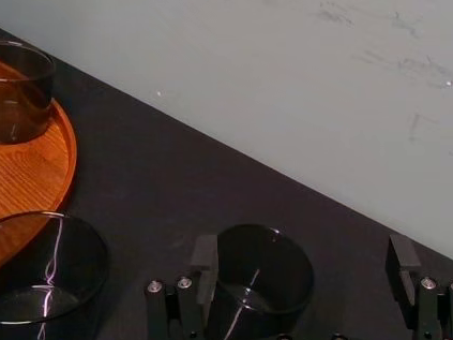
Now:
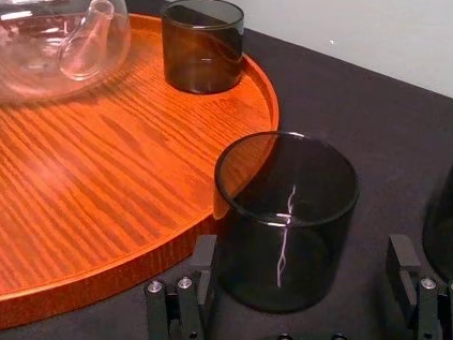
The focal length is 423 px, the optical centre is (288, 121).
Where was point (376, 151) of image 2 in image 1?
[170, 216]
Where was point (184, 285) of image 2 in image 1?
on the gripper
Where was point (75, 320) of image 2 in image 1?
out of view
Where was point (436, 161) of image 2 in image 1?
[224, 227]
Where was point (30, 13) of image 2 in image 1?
out of view
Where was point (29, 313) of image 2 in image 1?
out of view
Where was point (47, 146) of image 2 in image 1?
out of view
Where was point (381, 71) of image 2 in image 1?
[202, 128]
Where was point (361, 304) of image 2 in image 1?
out of view
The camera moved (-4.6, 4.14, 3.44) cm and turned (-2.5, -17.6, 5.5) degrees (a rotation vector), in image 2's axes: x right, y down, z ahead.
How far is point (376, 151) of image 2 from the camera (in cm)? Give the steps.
Match in image 1: (170, 216)
Lens distortion: small
With the camera's turn undone = (170, 216) rotated by (2.5, 17.6, -5.5) degrees = (311, 198)
Parallax in x = 311 - 376 = -65 px
Pixels from centre = 311 - 288 = 23 px
Depth = (focal length × move right - pixels from centre × move ahead) / parallax = (423 × (-4.6) - 23 × 3.44) / (-65) = (-1945.8 - 79.12) / (-65) = -2024.92 / (-65) = 31.2 cm
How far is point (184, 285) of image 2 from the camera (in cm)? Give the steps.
Match in image 1: it moves with the camera, so can't triangulate
Estimated depth ≈ 14.9 cm
